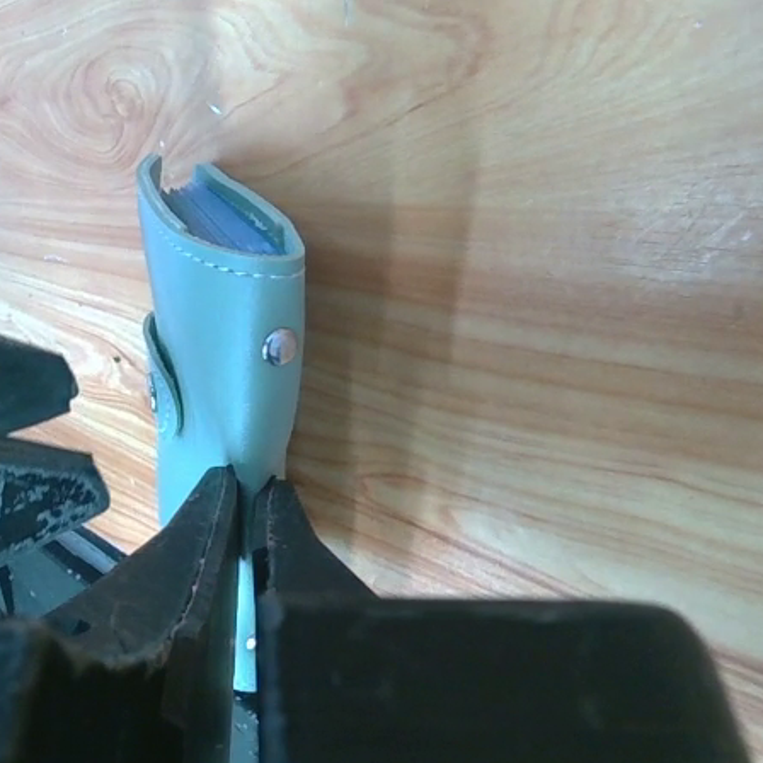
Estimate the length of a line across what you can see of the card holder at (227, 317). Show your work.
Real size ≈ 6.3 cm
Edges: (219, 171), (230, 466)
Apparent size = √((230 − 219)² + (466 − 171)²) = 295 px
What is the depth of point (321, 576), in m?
0.09
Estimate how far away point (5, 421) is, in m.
0.16
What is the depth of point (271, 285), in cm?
12.0
